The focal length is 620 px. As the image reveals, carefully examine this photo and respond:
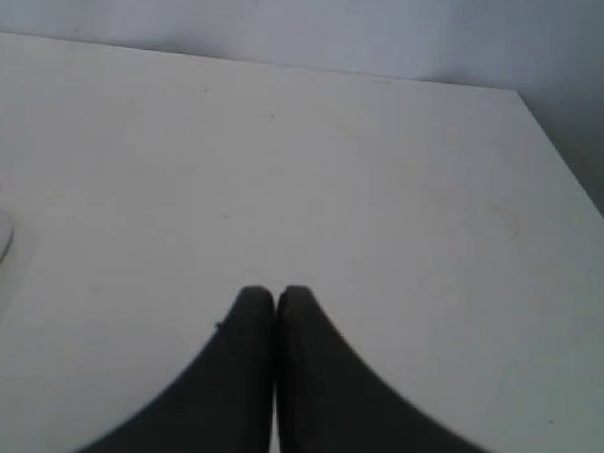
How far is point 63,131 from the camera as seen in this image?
503mm

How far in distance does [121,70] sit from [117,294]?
1.073 feet

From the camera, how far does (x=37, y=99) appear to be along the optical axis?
541 millimetres

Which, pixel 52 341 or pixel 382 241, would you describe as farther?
pixel 382 241

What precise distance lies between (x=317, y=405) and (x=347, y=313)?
306 mm

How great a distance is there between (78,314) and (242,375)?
0.290 meters

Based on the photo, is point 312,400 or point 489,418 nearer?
point 312,400

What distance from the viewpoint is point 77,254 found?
38.6cm

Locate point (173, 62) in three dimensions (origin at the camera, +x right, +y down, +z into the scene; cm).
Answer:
(-13.7, -17.6, 64.7)

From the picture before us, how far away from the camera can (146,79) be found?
1.982 feet

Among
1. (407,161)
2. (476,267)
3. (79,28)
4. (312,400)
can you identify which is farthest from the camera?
(79,28)

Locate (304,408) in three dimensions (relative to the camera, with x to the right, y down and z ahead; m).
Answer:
(0.000, 0.022, 0.077)

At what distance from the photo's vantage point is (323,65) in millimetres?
688

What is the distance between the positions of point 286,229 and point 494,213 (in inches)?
6.69

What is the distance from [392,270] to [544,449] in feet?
0.453

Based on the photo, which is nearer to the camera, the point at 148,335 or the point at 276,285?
the point at 148,335

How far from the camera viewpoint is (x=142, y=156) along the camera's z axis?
488mm

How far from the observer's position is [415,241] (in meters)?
0.449

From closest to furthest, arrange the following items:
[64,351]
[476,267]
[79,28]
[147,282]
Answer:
[64,351] → [147,282] → [476,267] → [79,28]

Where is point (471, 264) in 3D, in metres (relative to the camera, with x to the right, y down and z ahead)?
(0.116, 0.026, 0.438)

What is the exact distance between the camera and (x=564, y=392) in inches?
14.07

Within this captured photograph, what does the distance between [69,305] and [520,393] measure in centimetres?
25.4

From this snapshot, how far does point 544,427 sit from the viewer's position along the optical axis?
33.5 centimetres
